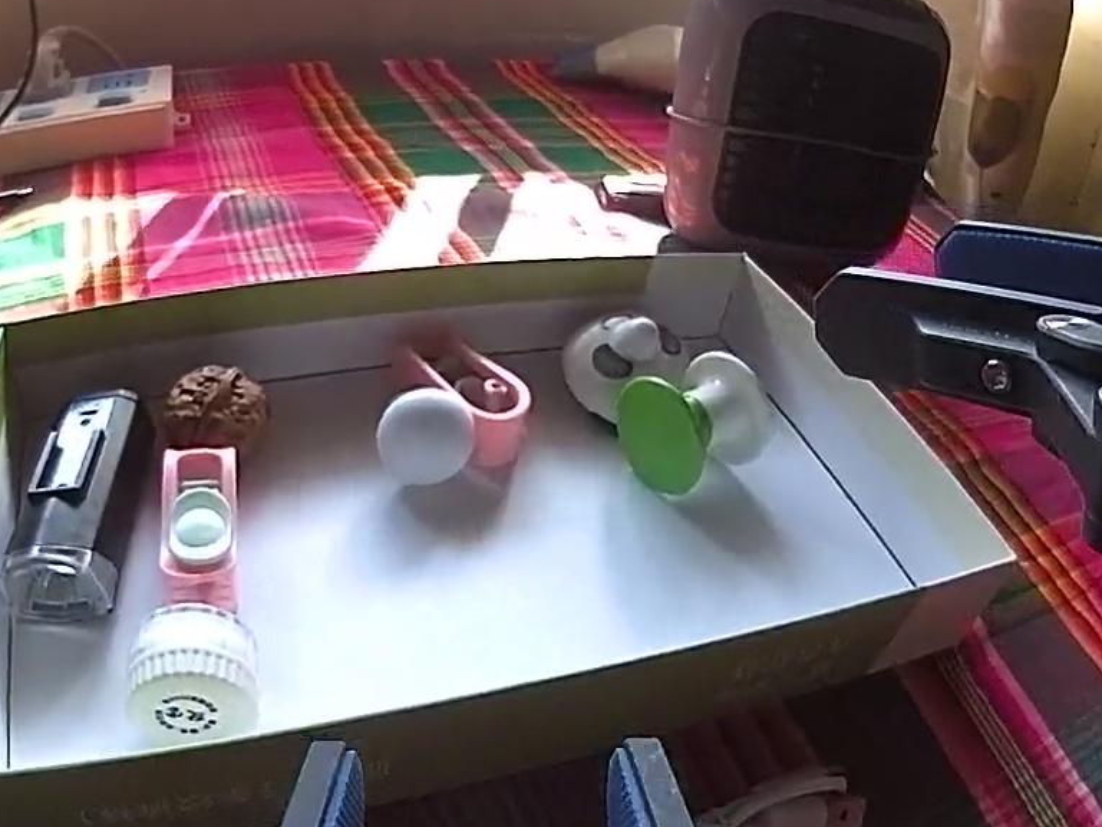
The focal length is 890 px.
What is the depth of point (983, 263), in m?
0.16
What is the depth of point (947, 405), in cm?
30.3
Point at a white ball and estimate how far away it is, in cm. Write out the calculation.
Position in the image: (424, 437)
Opposite edges: (376, 437), (474, 437)
Apparent size = 474 - 376 = 98 px
True size: about 2.5 cm
Distance = focal length * true size / apparent size = 890 * 2.5 / 98 = 22.7 cm
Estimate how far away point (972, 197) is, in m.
0.48
